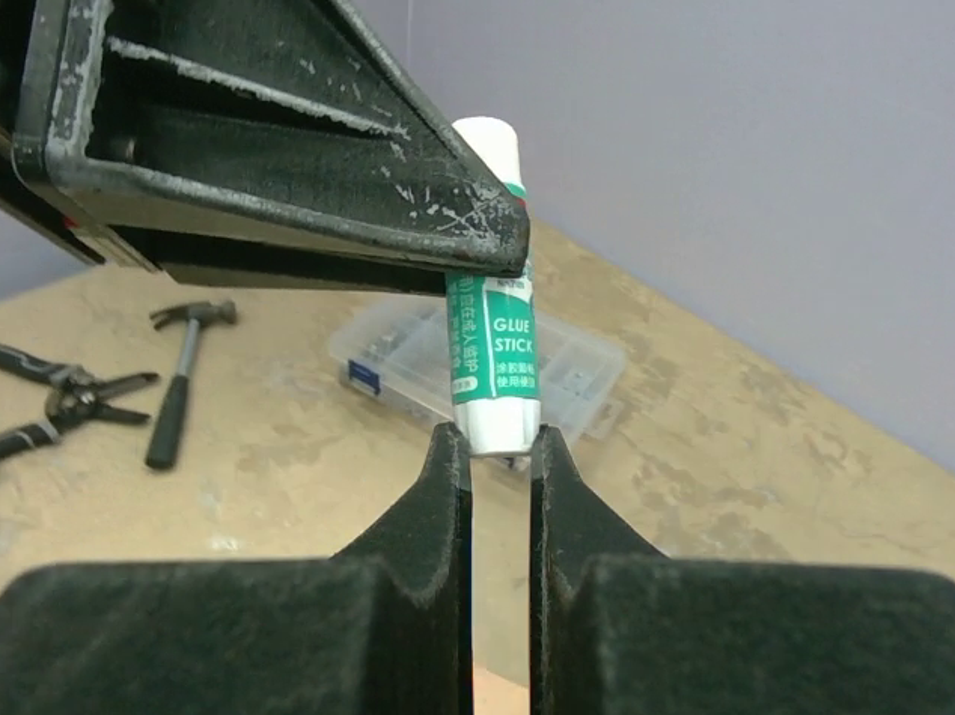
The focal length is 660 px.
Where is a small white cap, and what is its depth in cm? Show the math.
Location: (496, 422)
Opposite edges: (460, 427), (538, 427)
Size in the image = 538 - 460 = 78 px
Physical size ~ 1.7 cm
Distance from the camera = focal length * physical size / size in the image = 660 * 1.7 / 78 = 14.4 cm
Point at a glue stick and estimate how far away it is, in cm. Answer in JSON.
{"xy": [487, 301], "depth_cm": 13.8}
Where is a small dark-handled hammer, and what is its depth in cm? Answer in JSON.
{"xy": [204, 312], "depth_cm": 54.7}
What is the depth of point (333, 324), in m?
0.575
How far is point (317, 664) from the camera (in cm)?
3.7
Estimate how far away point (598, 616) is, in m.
0.044
